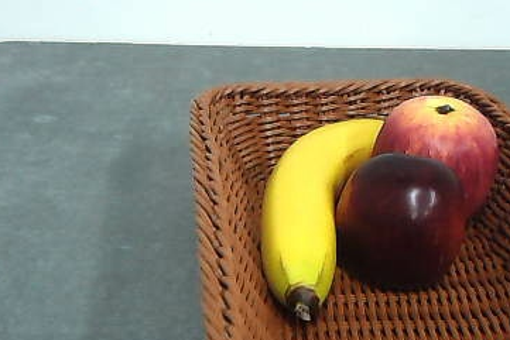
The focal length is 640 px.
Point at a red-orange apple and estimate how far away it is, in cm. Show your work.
Location: (444, 138)
Endpoints: (393, 110), (493, 178)
Span in the image = sqrt((493 - 393)**2 + (178 - 110)**2) = 121 px
Actual span ~ 6.7 cm
Depth = focal length * actual span / span in the image = 640 * 6.7 / 121 = 35.4 cm
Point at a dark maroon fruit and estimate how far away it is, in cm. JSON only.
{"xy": [401, 219], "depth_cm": 30.1}
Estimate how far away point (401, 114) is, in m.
0.357
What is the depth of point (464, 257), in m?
0.355
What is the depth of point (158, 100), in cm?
57.4
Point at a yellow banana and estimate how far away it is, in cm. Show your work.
Location: (300, 208)
Endpoints: (264, 195), (334, 217)
Span in the image = sqrt((334 - 264)**2 + (217 - 195)**2) = 73 px
Actual span ~ 3.9 cm
Depth = focal length * actual span / span in the image = 640 * 3.9 / 73 = 34.2 cm
